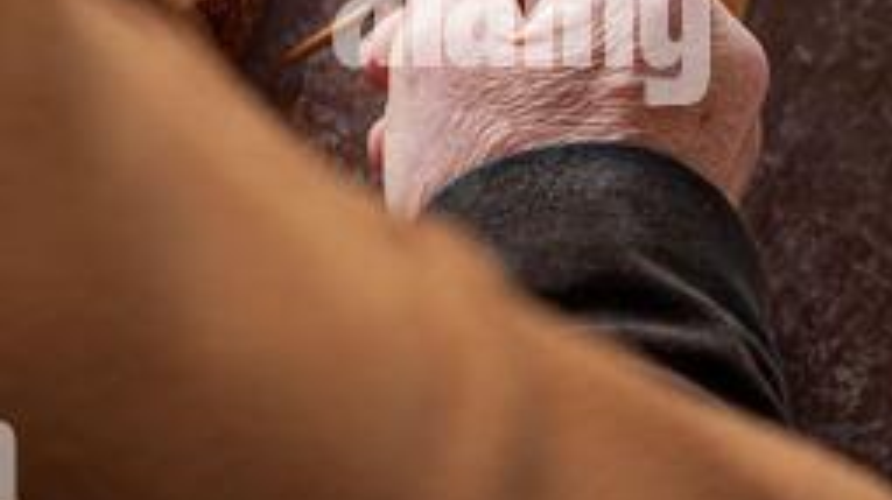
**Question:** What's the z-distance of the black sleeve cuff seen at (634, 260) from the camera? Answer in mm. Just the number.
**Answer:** 753

